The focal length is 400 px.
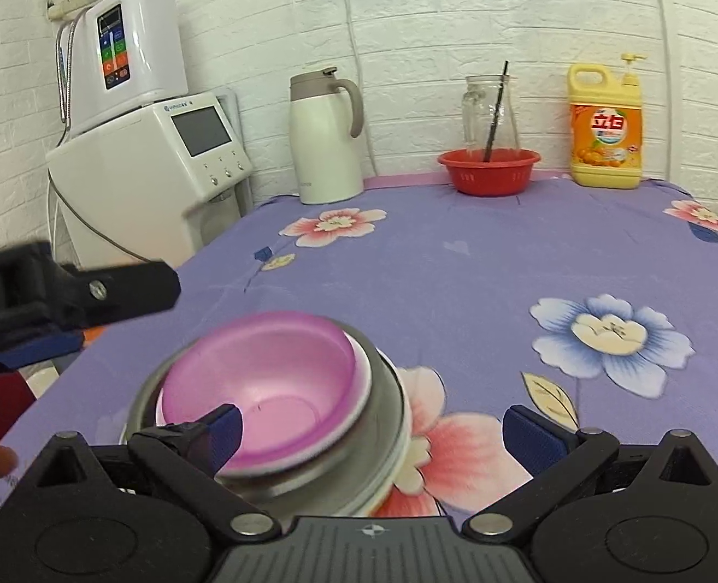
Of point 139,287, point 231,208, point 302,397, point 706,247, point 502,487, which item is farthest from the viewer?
point 231,208

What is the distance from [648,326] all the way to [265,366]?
0.303m

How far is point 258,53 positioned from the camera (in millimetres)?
778

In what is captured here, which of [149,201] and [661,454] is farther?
[149,201]

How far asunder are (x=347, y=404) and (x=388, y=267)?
294 millimetres

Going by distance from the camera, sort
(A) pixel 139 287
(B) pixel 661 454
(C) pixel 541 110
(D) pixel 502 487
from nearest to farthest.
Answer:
(B) pixel 661 454, (A) pixel 139 287, (D) pixel 502 487, (C) pixel 541 110

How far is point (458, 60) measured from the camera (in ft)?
2.316

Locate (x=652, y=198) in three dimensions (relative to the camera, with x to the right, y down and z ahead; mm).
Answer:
(507, -167, 562)

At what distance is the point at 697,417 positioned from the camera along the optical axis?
0.187 metres

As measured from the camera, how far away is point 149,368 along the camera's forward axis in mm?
346

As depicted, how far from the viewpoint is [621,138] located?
59.1 centimetres

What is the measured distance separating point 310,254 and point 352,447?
1.267ft

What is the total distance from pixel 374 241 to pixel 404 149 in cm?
37.6

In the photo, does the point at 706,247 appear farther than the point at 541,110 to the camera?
No

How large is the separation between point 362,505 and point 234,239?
1.843 ft

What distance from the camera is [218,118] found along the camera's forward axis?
2.658 ft

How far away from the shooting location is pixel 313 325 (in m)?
0.229

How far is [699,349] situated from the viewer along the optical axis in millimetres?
239

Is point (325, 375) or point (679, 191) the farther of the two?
point (679, 191)

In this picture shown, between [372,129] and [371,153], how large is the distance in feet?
0.175

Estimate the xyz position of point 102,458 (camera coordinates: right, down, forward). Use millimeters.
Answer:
(-57, 36, 72)

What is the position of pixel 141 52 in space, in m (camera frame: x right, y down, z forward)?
(-0.434, -0.476, 0.621)

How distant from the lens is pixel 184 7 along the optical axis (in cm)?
74.1
